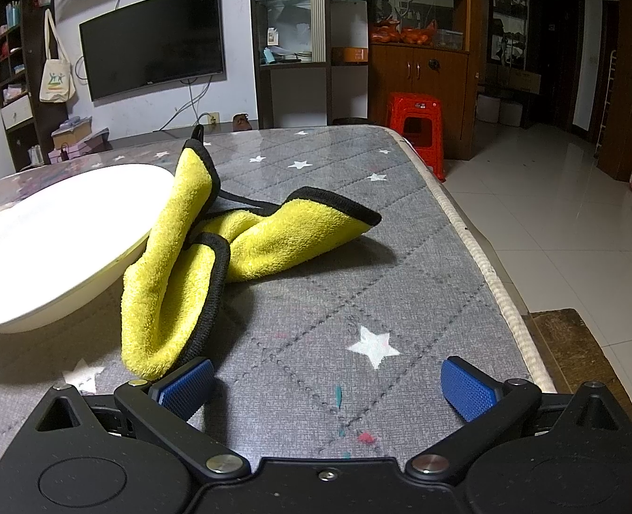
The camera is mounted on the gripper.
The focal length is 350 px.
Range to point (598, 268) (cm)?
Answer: I'd say 135.4 cm.
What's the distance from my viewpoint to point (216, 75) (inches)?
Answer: Around 80.9 in.
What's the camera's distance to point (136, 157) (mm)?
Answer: It's roughly 477 mm from the lens.
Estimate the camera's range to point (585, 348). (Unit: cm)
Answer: Around 46.4 cm.
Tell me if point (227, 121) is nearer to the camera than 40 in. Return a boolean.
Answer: false
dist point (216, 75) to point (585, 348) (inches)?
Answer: Best guess: 93.9 in.
